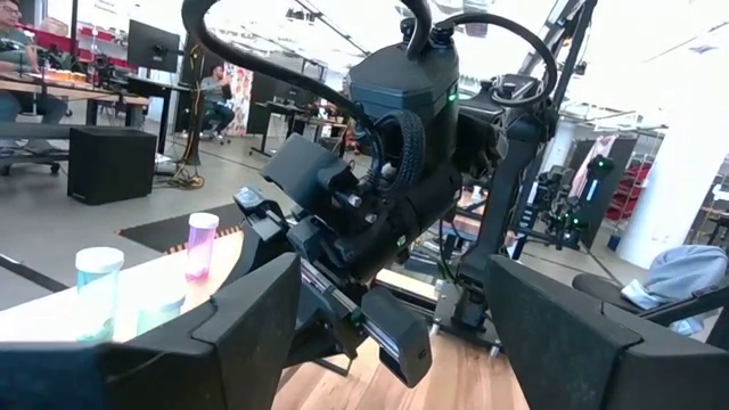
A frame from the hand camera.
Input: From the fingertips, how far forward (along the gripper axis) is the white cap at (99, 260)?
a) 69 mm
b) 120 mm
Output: b) 120 mm
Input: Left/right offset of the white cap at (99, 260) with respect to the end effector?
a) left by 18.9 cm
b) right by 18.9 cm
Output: a) left by 18.9 cm
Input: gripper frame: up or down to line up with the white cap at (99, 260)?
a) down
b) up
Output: a) down
